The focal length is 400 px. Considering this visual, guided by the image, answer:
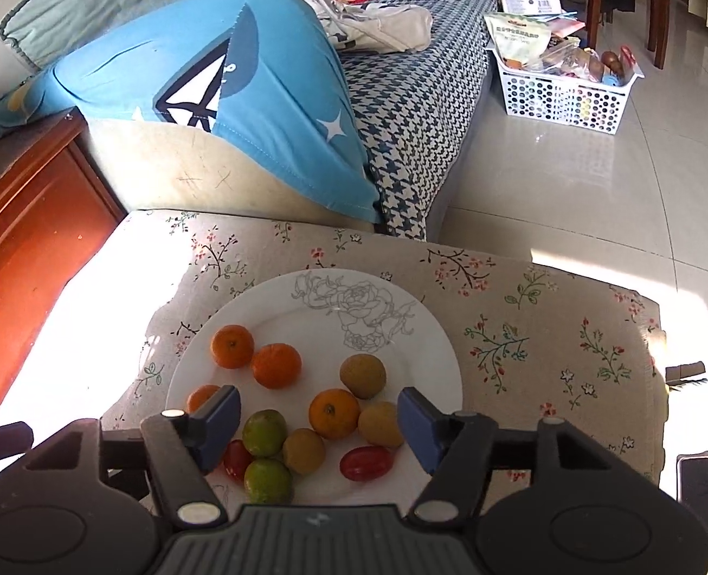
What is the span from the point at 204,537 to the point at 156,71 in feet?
1.122

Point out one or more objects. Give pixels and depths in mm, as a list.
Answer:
- plate (437, 353): 255 mm

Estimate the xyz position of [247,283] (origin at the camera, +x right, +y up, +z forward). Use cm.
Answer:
(-9.0, 0.4, 33.5)

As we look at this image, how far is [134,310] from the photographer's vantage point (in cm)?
34.7

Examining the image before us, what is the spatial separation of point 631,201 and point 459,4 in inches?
23.97

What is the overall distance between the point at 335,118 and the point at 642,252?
2.393ft

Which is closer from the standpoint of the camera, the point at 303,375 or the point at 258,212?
the point at 303,375

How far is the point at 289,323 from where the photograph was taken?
11.73 inches

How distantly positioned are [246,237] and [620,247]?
0.740 metres

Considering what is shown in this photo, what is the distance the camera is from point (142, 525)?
0.047 metres

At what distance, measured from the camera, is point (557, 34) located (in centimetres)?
87.0

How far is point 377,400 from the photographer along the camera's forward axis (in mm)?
251

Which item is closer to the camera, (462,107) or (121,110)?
(121,110)

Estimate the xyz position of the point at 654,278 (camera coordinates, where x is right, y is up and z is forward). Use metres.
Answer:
(0.601, 0.023, 0.639)

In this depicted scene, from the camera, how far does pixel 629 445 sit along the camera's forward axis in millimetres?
201

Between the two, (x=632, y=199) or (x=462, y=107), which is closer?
(x=462, y=107)

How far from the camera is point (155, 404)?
0.283m

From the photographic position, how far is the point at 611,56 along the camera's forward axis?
84.4 centimetres
